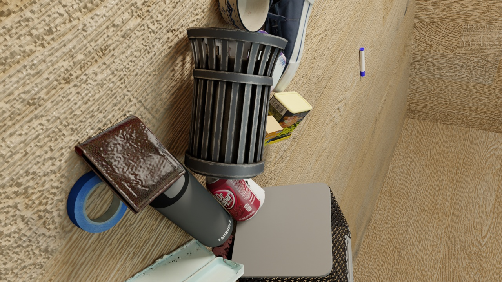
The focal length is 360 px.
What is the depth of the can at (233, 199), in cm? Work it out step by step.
Edge pixels: (208, 190), (264, 190)
Physical span parallel to the image plane ≈ 10.8 cm
Span in the image = 264 − 208 = 56 px
Distance from the camera = focal length × physical span ÷ span in the image = 360 × 10.8 ÷ 56 = 69.4 cm
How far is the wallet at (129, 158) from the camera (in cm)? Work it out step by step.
Edge pixels: (103, 130), (161, 193)
Physical span parallel to the image plane ≈ 11.9 cm
Span in the image = √((161 − 103)² + (193 − 130)²) = 86 px
Distance from the camera = focal length × physical span ÷ span in the image = 360 × 11.9 ÷ 86 = 49.8 cm
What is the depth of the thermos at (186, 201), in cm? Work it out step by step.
Edge pixels: (169, 187), (227, 239)
Physical span parallel to the image plane ≈ 14.0 cm
Span in the image = √((227 − 169)² + (239 − 187)²) = 78 px
Distance from the camera = focal length × physical span ÷ span in the image = 360 × 14.0 ÷ 78 = 64.6 cm
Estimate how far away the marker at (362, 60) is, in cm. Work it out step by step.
Edge pixels: (361, 47), (362, 77)
Physical span parallel to the image plane ≈ 13.0 cm
Span in the image = √((362 − 361)² + (77 − 47)²) = 30 px
Distance from the camera = focal length × physical span ÷ span in the image = 360 × 13.0 ÷ 30 = 156.0 cm
